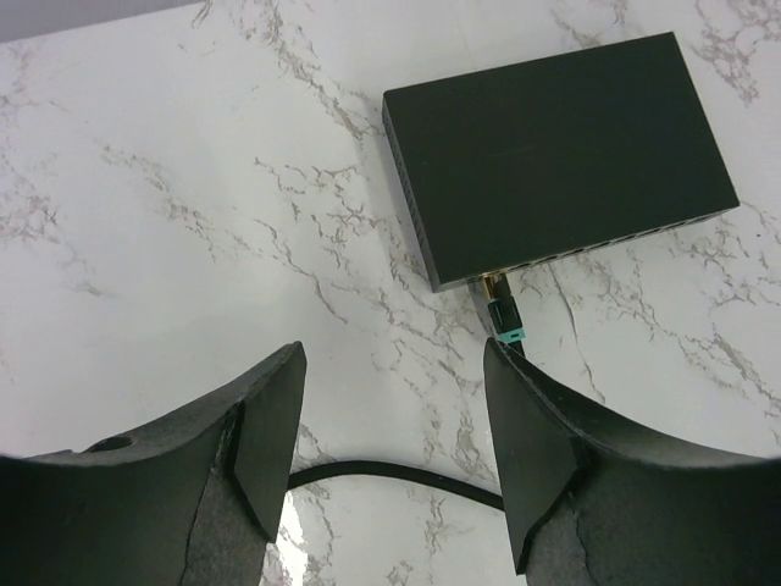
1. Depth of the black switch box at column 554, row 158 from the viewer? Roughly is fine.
23 centimetres
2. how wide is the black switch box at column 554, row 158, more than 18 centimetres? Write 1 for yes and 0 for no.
0
